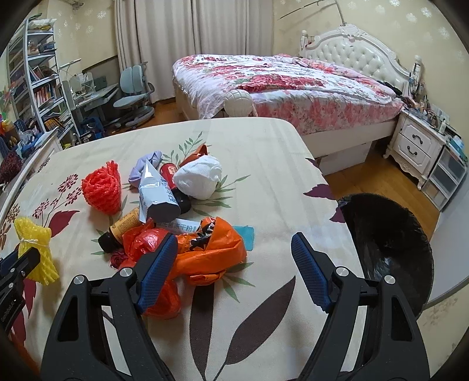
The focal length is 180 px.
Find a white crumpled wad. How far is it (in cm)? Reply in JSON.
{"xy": [199, 176], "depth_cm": 17.2}
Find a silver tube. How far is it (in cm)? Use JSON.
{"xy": [155, 190], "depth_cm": 15.8}
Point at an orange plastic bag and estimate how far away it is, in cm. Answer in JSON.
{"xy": [211, 258], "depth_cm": 11.9}
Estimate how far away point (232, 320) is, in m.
0.113
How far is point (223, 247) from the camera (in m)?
0.126
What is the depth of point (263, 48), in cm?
235.8
